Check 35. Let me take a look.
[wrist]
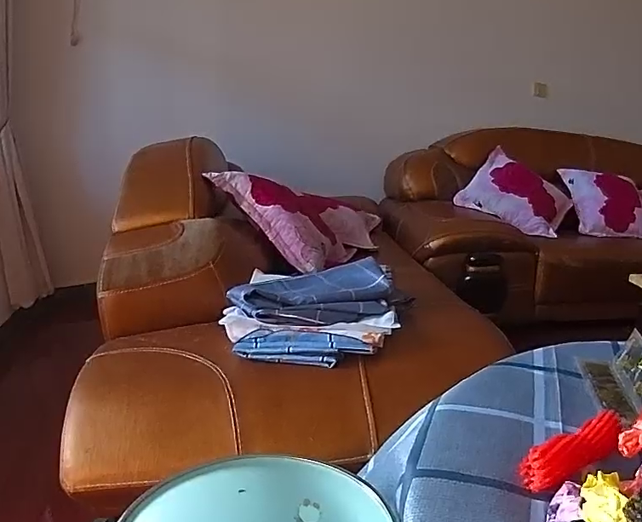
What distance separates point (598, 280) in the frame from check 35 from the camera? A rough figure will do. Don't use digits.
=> One hundred ninety-eight centimetres.
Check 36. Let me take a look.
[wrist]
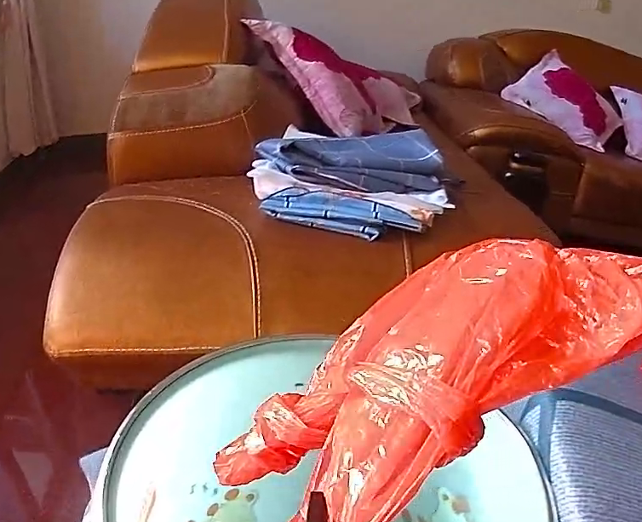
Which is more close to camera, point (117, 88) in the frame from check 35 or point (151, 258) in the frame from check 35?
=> Point (151, 258) in the frame from check 35.
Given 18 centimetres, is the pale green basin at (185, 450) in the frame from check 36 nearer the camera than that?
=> No.
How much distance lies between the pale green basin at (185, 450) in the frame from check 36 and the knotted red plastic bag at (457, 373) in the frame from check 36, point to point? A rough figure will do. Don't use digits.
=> Twenty-two centimetres.
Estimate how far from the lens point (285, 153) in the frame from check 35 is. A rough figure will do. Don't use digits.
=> Two hundred seventy-four centimetres.
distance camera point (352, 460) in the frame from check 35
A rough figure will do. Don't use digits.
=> Ninety centimetres.
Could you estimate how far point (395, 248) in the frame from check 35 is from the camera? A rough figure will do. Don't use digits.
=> Two hundred seven centimetres.
